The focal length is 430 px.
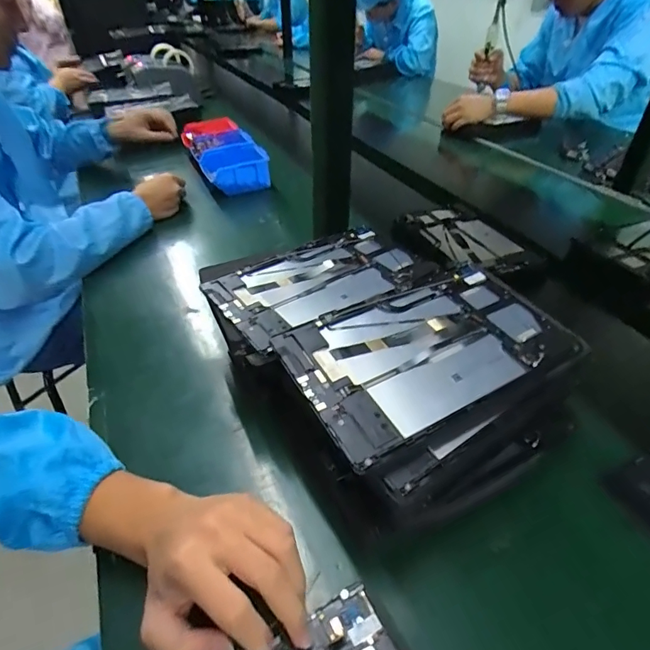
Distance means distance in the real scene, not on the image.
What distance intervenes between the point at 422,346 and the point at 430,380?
0.112ft

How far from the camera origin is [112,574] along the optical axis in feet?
1.191

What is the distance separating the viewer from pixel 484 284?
1.484 ft

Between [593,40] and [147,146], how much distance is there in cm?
126.7

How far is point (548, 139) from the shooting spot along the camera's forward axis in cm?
126.9

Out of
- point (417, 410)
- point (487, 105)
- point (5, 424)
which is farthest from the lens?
point (487, 105)

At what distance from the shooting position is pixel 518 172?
1.351 m

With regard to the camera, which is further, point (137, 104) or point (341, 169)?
point (137, 104)

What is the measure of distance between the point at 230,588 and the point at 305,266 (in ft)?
1.119

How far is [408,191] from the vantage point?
3.330ft

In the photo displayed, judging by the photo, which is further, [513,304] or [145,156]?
[145,156]

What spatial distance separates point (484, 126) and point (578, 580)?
1199mm

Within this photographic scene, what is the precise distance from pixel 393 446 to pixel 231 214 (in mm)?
697

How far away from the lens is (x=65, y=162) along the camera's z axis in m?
1.100

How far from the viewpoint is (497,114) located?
1.219 metres

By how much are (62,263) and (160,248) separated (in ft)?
0.527

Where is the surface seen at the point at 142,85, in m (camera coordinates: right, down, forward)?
(-0.605, -0.793, 1.434)

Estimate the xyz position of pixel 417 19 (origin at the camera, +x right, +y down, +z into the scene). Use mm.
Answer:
(417, -1385, 1960)

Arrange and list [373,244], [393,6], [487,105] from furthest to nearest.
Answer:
[393,6]
[487,105]
[373,244]

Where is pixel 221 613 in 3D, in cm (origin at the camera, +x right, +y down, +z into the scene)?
(-6.5, 18.3, 27.4)

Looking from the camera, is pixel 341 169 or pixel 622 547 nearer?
pixel 622 547

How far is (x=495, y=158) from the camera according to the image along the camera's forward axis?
4.380ft

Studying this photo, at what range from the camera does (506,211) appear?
1.457 m
